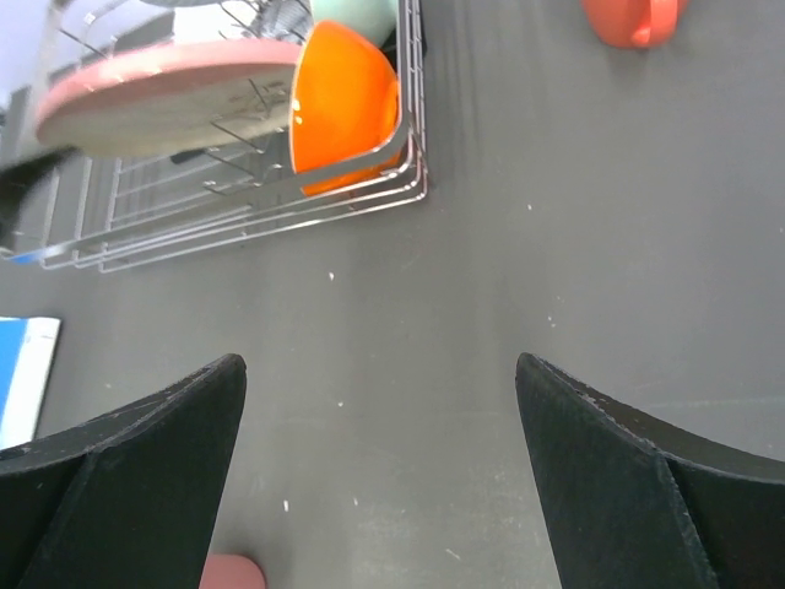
jaw tips to the orange mug at (626, 23) forward along the gripper's pointing direction - 261 millimetres.
sensor-to-orange bowl at (345, 91) distance - 291 millimetres.
the orange bowl at (345, 91) horizontal side vs hand - Left.
the orange mug at (626, 23) sideways correction - Right by 159 millimetres.
